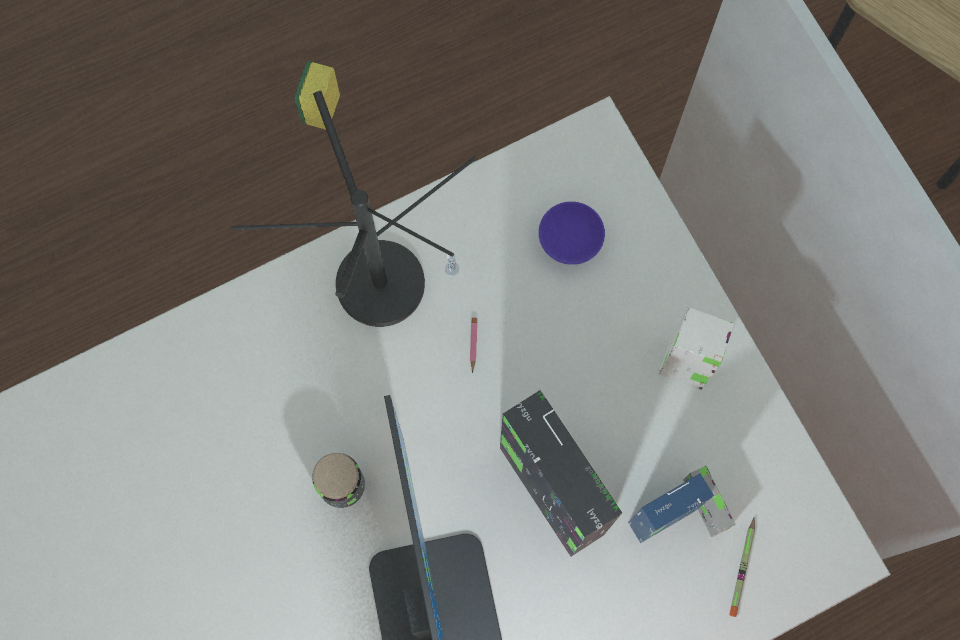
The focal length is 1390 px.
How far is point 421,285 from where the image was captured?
213.8 cm

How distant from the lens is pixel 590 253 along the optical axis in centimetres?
215.0

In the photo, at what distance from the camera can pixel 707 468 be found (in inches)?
79.08

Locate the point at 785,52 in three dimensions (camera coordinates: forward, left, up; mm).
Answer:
(2001, -441, 386)

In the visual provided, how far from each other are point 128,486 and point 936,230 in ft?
3.97

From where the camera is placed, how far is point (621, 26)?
10.803 feet

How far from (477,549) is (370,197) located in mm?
1323

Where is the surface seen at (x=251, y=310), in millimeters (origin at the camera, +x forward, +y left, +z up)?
(2142, 353, 15)

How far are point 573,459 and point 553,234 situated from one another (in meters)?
0.48

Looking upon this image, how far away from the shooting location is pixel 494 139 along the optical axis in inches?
126.74

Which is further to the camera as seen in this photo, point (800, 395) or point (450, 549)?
point (800, 395)

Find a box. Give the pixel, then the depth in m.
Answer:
[714,507], 1.994 m

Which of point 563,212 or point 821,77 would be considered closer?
point 821,77

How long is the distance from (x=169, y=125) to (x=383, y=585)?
5.176 ft

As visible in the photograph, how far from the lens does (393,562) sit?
2.03 m

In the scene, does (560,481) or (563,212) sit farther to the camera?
(563,212)

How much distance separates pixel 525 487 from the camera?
2071 millimetres

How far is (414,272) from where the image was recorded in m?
2.14
